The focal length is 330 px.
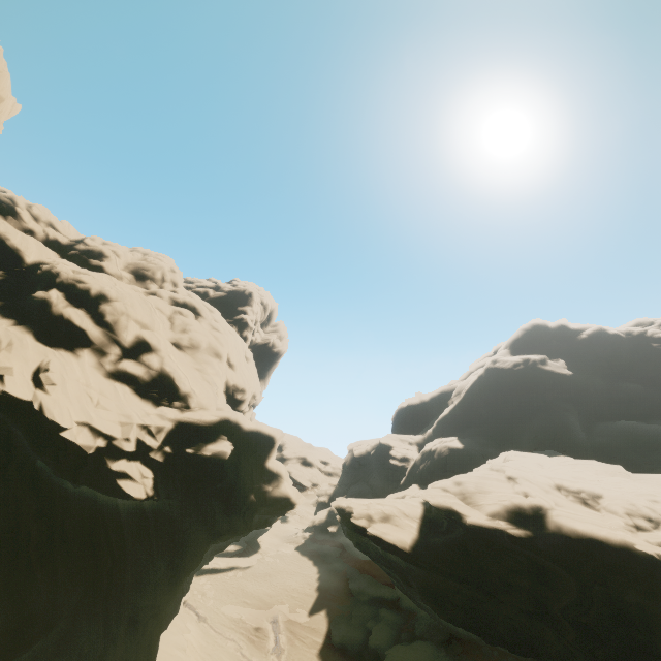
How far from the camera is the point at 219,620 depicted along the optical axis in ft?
123

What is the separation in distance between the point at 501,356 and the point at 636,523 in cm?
4621

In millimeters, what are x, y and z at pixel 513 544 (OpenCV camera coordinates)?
(12914, 15096, 23281)

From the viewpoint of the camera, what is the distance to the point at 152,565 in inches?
723

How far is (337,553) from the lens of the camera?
2023 inches

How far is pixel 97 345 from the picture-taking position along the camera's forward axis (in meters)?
24.6

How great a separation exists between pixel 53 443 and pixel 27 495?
2.69 meters

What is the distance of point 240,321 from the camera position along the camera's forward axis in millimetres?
55812

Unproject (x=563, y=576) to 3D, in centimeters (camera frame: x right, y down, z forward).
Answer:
(1559, 1649, 2212)

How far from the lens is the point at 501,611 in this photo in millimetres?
24297

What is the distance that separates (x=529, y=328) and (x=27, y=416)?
265ft

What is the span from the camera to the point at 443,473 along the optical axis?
5078cm

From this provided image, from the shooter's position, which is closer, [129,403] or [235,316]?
[129,403]

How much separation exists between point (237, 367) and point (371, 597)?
34157 millimetres

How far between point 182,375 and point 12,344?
9924 millimetres

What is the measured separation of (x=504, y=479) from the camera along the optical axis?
28984 mm

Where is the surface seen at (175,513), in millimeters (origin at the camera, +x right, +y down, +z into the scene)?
(-9303, 10972, 19781)

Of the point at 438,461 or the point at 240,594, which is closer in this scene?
the point at 240,594

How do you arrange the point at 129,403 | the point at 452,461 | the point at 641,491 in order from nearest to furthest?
the point at 129,403 → the point at 641,491 → the point at 452,461

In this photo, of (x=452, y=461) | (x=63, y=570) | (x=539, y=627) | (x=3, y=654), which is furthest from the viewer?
(x=452, y=461)

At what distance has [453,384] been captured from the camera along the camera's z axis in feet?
262

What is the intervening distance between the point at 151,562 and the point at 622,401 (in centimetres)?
6916

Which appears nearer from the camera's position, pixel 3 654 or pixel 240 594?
pixel 3 654
